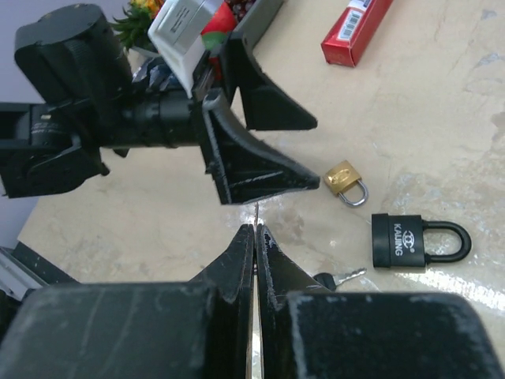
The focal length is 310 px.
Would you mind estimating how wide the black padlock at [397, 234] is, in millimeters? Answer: 48
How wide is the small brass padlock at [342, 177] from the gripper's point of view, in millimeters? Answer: 36
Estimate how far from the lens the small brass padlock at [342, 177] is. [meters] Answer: 0.373
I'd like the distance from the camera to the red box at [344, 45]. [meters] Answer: 0.409
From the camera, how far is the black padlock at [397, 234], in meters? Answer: 0.307
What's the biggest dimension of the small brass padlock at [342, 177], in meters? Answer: 0.058
